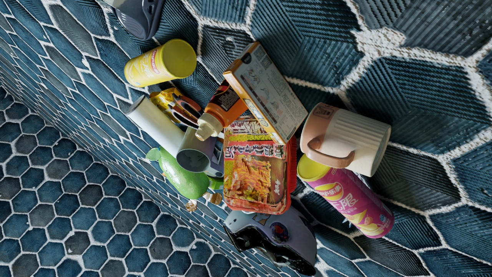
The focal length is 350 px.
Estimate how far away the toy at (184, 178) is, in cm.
104.8
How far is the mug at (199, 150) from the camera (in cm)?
86.5
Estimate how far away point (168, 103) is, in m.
0.844
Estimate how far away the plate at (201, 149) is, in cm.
105.5
